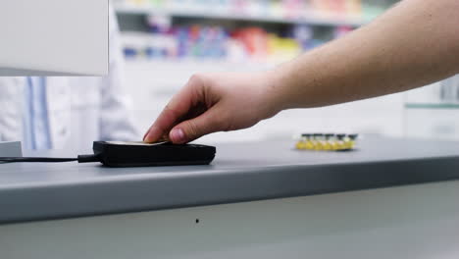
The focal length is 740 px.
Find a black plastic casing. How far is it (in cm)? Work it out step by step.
Pixel: (153, 154)
Endpoints: (94, 154), (214, 155)
Apparent size = sqrt((214 - 94)**2 + (155 - 154)**2) = 120 px
Physical size ~ 13.7 cm
Depth = focal length * physical size / apparent size = 740 * 13.7 / 120 = 84.5 cm
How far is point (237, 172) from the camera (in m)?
0.818
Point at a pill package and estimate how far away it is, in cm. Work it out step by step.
Pixel: (327, 142)
Endpoints: (296, 142), (356, 141)
Apparent size = sqrt((356 - 296)**2 + (142 - 141)**2) = 60 px
Physical size ~ 8.7 cm
Depth = focal length * physical size / apparent size = 740 * 8.7 / 60 = 107.3 cm
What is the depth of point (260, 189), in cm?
83.1
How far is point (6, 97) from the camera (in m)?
1.505
